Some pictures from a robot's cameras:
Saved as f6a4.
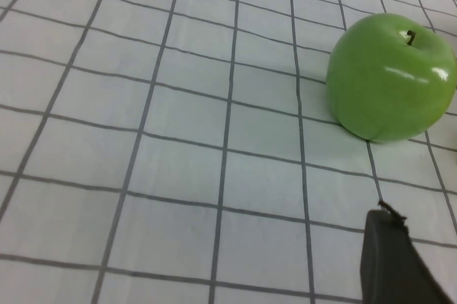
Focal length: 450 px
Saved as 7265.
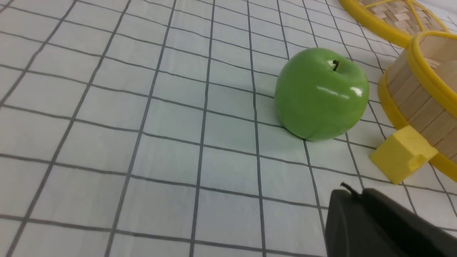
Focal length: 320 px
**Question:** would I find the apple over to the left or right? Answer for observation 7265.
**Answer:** Right

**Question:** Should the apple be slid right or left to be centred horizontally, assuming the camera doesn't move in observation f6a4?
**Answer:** Left

